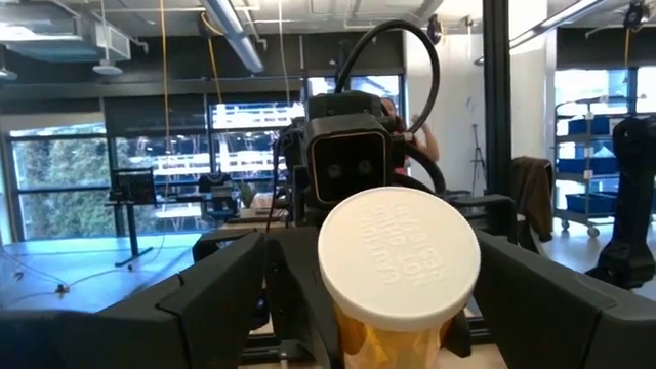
Operator: From the wrist camera view, how far is the white cap from the fingertips?
Robot: Roughly 2.5 cm.
